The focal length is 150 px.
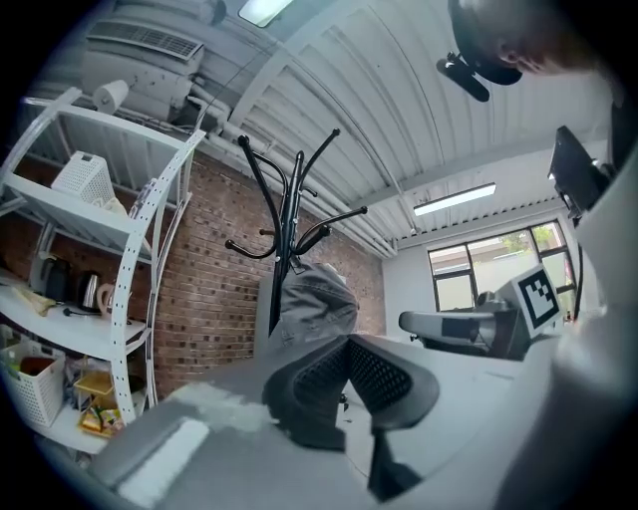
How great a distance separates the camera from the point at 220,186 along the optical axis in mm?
1157

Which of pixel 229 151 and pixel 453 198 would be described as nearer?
pixel 229 151

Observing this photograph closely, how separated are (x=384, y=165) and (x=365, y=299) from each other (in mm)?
2113

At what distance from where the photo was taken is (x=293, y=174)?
1.313 ft

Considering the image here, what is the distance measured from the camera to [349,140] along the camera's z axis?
4.416 feet

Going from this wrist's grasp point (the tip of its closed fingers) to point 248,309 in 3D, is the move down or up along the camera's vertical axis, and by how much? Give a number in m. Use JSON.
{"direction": "down", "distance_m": 0.373}

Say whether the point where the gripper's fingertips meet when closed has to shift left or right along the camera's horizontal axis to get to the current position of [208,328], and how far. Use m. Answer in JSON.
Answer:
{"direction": "left", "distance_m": 0.844}

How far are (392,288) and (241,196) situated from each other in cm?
342.5

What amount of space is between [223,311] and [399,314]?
3.370m

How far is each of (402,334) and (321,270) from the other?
359.7cm

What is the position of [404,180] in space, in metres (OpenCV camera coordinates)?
(1.096, -1.046, 1.739)

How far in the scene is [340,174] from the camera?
5.876 feet

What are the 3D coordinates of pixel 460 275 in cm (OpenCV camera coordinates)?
(301.3, 36.8, 260.6)

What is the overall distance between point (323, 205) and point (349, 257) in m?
1.027

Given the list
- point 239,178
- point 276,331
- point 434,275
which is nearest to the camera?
point 276,331

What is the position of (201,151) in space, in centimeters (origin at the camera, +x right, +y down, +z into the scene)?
(-114.9, -102.3, 102.7)

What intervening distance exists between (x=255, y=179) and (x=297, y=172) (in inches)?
54.13

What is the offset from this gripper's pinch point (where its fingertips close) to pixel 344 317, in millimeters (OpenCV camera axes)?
(32, 53, 150)

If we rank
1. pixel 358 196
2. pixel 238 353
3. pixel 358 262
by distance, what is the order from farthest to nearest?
1. pixel 358 262
2. pixel 358 196
3. pixel 238 353

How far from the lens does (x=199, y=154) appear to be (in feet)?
3.332

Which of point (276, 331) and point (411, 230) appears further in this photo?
point (411, 230)

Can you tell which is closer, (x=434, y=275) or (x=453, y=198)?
(x=453, y=198)

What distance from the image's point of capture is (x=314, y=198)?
5.602 feet

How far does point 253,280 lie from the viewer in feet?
4.093

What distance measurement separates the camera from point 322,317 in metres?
0.261

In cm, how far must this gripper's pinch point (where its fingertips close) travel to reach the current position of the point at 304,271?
18.7

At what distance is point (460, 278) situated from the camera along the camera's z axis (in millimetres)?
2603
